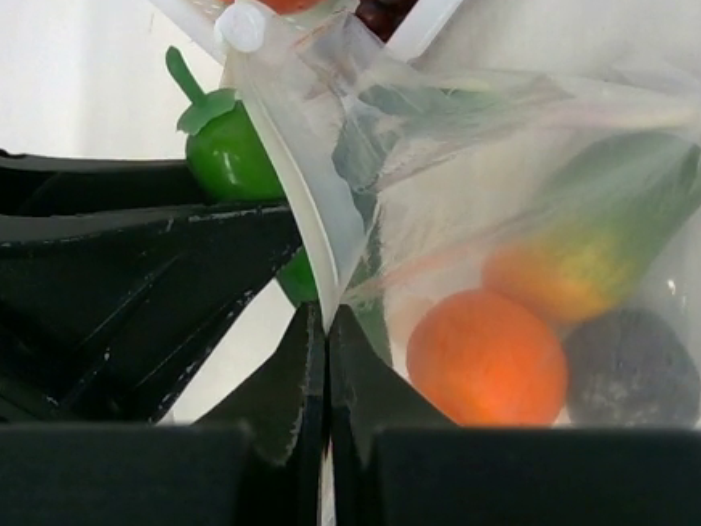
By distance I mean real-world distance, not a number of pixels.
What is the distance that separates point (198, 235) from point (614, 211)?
0.745ft

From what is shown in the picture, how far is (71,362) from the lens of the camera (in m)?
0.164

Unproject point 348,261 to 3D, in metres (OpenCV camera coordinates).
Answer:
(-0.001, -0.001, 0.154)

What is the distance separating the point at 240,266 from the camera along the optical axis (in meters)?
0.175

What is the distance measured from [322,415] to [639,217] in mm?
274

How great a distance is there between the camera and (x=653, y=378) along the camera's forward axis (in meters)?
0.326

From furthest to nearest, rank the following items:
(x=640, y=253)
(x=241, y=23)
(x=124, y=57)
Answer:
(x=124, y=57)
(x=640, y=253)
(x=241, y=23)

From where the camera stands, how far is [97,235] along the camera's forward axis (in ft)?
0.487

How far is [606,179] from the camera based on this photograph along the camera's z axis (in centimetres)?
31.7

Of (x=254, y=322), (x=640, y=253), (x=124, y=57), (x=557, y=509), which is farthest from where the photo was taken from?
(x=124, y=57)

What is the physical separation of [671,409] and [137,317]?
0.275 metres

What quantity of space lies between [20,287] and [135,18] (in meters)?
0.417

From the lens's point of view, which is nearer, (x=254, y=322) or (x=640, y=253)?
(x=640, y=253)

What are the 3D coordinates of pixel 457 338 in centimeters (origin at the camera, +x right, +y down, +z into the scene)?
(4.5, 3.2, 26.8)

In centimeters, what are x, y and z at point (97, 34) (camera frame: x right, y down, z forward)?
(-21.5, -19.4, 51.9)

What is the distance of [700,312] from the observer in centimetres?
32.0

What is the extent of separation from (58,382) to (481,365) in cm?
16.9

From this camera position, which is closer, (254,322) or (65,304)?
(65,304)

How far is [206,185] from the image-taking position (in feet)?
0.614

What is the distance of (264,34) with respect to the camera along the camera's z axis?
0.582ft

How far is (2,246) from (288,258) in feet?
0.245

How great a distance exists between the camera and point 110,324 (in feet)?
0.534
